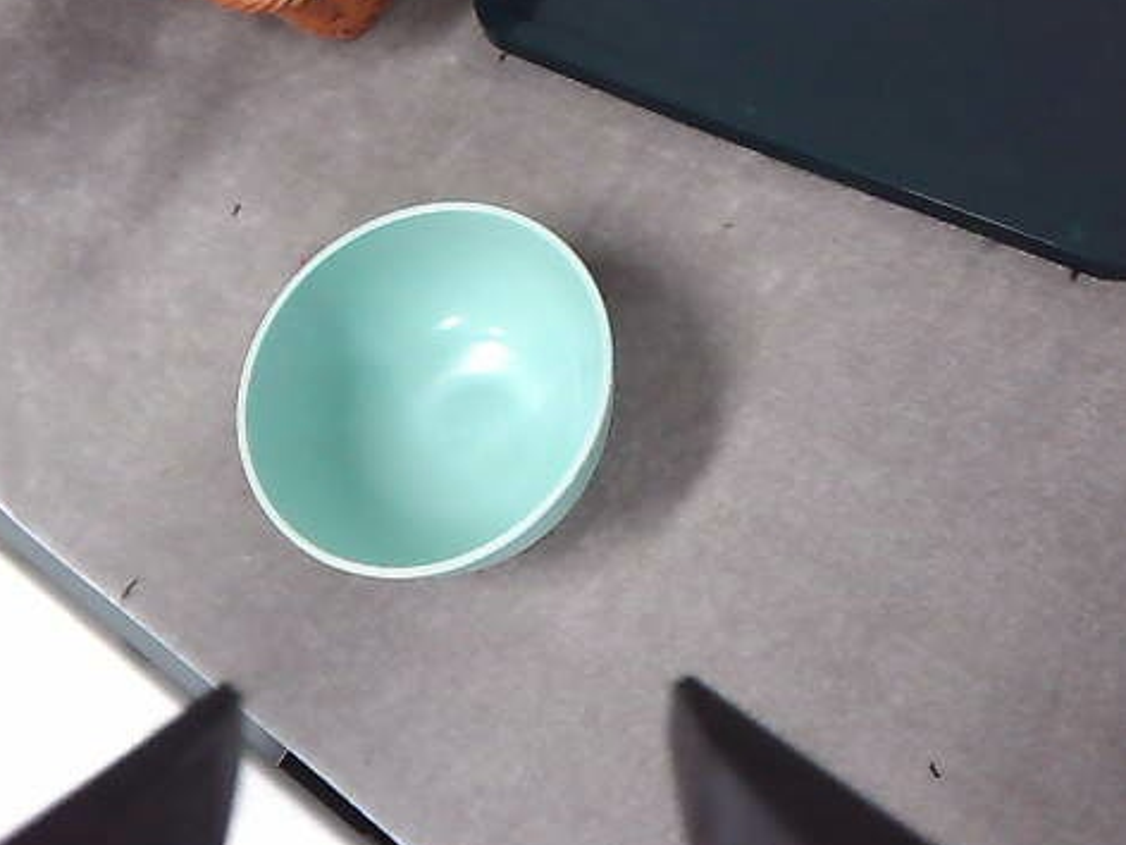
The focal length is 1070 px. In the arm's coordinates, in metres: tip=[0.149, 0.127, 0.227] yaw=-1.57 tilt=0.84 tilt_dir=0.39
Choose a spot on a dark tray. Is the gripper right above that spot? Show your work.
Dark tray: at (969, 53)
Going straight down, the gripper lands at: (734, 833)
Error right in the picture ≈ 0.095 m
Error up in the picture ≈ 0.234 m
Picture right, in the arm's axes = (cos(yaw), sin(yaw)) = (cos(-1.57), sin(-1.57)) = (0.001, -1.000)
Picture up, in the arm's axes = (-sin(yaw), cos(yaw)) = (1.000, 0.001)
Move = error right × picture right + error up × picture up = 0.095 × (0.001, -1.000) + 0.234 × (1.000, 0.001) = (0.234, -0.095) m
New position = tip + move = (0.149, 0.127) + (0.234, -0.095) = (0.383, 0.032) m
Distance to move = √(0.234² + (-0.095)²) = 0.253 m
Lined up (within 0.02 m)? 0.253 ≥ 0.02, so no
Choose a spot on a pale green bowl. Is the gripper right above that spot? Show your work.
Pale green bowl: at (423, 411)
Going straight down, the gripper lands at: (734, 833)
Error right in the picture ≈ -0.092 m
Error up in the picture ≈ 0.138 m
Picture right, in the arm's axes = (cos(yaw), sin(yaw)) = (cos(-1.57), sin(-1.57)) = (0.001, -1.000)
Picture up, in the arm's axes = (-sin(yaw), cos(yaw)) = (1.000, 0.001)
Move = error right × picture right + error up × picture up = -0.092 × (0.001, -1.000) + 0.138 × (1.000, 0.001) = (0.138, 0.092) m
New position = tip + move = (0.149, 0.127) + (0.138, 0.092) = (0.287, 0.219) m
Distance to move = √(0.138² + 0.092²) = 0.166 m
Lined up (within 0.02 m)? 0.166 ≥ 0.02, so no
